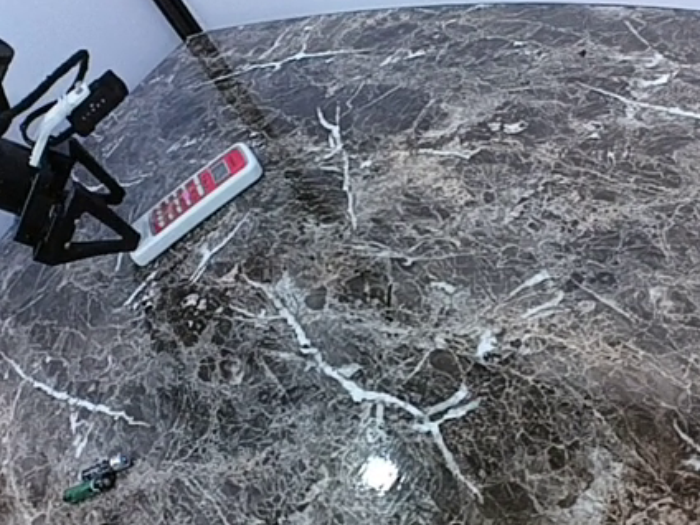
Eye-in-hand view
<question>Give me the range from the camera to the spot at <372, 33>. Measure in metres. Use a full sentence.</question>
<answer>From the lens, the spot at <372, 33> is about 0.544 metres away.</answer>
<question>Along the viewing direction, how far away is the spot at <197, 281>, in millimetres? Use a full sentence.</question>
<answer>The camera sees the spot at <197, 281> at a depth of 411 millimetres.</answer>
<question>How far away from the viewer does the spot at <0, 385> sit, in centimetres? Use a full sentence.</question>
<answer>The spot at <0, 385> is at a depth of 46.5 centimetres.</answer>
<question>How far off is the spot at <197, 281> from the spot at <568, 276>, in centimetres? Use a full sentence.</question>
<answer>The estimated distance from the spot at <197, 281> to the spot at <568, 276> is 26.3 centimetres.</answer>
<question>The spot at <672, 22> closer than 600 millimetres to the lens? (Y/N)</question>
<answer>Y</answer>
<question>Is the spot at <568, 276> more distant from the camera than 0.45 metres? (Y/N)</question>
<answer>N</answer>
